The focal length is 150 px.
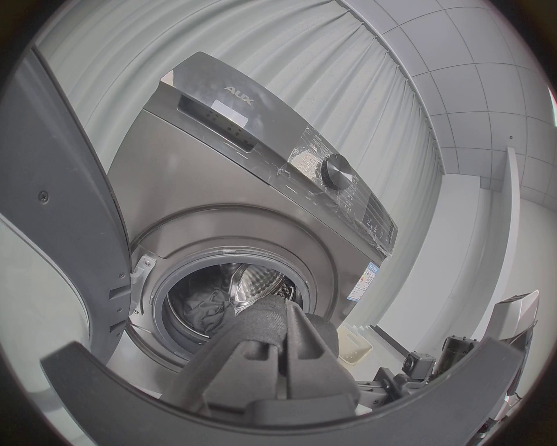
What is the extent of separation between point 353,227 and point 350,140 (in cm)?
86.8

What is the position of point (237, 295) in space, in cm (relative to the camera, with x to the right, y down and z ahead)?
(-15.9, 28.7, 54.6)

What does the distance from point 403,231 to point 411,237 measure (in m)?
0.313

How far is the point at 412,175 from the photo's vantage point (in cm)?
122.9

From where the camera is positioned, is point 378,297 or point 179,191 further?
point 378,297

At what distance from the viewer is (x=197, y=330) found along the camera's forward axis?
0.326 metres

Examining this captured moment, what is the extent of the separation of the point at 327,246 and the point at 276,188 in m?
0.143

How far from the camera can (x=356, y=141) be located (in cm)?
87.8

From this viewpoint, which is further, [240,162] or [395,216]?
[395,216]

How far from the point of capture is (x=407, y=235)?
4.626ft

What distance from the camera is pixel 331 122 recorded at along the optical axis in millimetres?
784

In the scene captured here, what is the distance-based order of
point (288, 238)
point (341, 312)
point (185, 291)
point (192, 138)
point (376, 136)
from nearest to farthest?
point (192, 138)
point (288, 238)
point (341, 312)
point (185, 291)
point (376, 136)

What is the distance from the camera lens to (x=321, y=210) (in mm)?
240

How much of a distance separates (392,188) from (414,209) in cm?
63.6

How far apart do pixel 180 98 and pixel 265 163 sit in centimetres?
14.8

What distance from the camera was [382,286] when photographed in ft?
4.740

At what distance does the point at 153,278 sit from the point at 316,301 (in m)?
0.319

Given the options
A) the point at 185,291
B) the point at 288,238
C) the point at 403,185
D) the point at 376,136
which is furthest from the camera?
the point at 403,185

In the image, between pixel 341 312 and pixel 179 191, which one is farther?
pixel 341 312

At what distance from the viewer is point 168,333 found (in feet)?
0.704

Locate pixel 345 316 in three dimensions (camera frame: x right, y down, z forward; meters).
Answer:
(0.190, 0.263, 0.355)

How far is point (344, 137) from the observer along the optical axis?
0.836 meters

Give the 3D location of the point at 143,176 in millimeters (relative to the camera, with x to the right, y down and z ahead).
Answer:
(-173, -60, 149)
